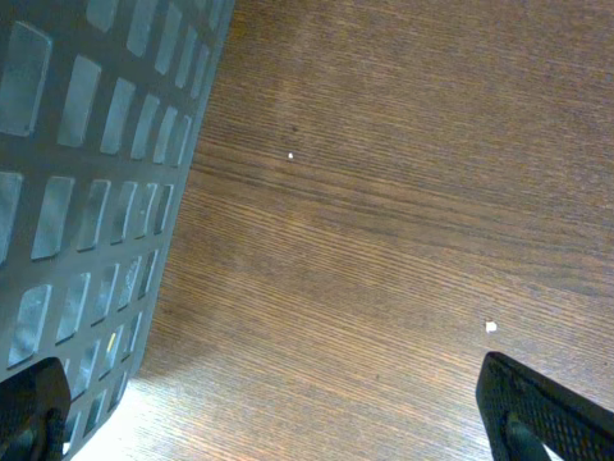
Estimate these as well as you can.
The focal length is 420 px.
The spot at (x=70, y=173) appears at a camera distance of 13.1 centimetres.
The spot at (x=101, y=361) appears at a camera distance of 19.7 centimetres.
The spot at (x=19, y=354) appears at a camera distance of 12.9 centimetres.
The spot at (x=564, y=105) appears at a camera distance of 23.7 centimetres.
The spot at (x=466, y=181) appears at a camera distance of 24.6 centimetres.
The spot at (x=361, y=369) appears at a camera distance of 25.9 centimetres.
